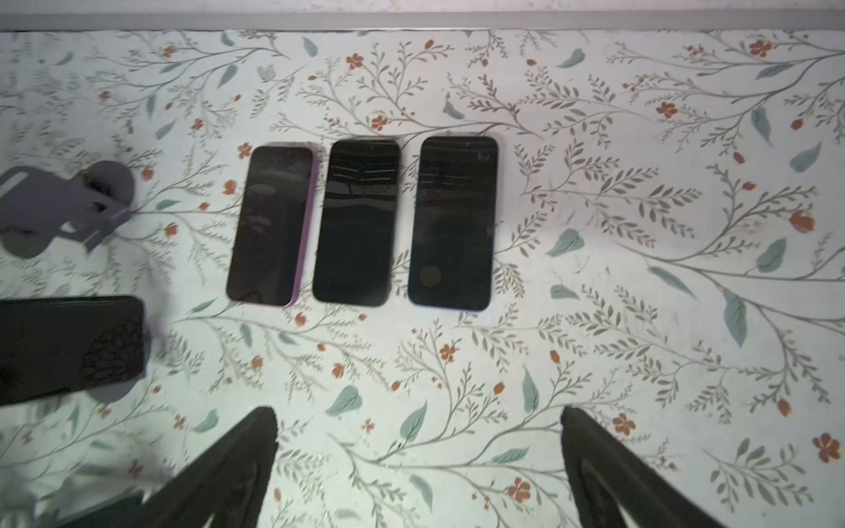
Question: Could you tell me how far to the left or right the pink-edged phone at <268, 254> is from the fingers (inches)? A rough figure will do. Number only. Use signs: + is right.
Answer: -5

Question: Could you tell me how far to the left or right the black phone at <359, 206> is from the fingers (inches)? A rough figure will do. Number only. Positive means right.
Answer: -2

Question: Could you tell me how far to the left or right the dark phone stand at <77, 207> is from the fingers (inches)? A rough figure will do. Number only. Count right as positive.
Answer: -13

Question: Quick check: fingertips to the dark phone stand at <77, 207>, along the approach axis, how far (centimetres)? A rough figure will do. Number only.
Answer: 21

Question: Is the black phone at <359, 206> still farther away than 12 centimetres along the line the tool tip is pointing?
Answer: yes

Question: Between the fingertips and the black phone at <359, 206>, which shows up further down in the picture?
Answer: the fingertips

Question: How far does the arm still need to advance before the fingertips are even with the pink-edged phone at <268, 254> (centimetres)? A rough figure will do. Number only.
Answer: 19

